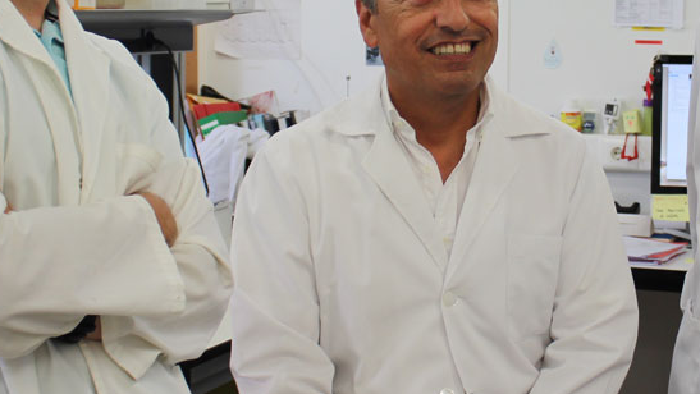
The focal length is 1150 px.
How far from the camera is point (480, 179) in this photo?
72.5 inches

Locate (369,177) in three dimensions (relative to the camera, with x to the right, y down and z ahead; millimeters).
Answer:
(32, -32, 1837)

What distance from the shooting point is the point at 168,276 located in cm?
148

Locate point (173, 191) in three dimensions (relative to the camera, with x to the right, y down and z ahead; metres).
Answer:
(-0.24, -0.01, 1.60)

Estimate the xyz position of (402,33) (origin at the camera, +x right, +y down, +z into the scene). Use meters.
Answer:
(0.08, -0.26, 1.82)

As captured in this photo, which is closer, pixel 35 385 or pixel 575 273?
pixel 35 385

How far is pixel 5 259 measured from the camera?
132 cm

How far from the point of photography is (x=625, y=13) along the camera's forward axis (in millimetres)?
3973

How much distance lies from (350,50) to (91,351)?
3.04 meters

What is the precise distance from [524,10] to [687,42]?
597 millimetres

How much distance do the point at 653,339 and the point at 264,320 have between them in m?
2.06

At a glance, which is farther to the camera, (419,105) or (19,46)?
(419,105)

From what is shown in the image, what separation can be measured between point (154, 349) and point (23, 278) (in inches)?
9.2

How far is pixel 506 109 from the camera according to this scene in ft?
6.28

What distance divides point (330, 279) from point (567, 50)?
8.11ft

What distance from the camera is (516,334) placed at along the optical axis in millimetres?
1794

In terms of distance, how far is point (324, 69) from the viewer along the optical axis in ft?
14.5

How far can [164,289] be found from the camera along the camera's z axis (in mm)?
1469

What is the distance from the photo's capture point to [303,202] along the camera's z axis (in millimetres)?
1844

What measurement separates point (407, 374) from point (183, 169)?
461mm

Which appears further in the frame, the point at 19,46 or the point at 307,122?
the point at 307,122
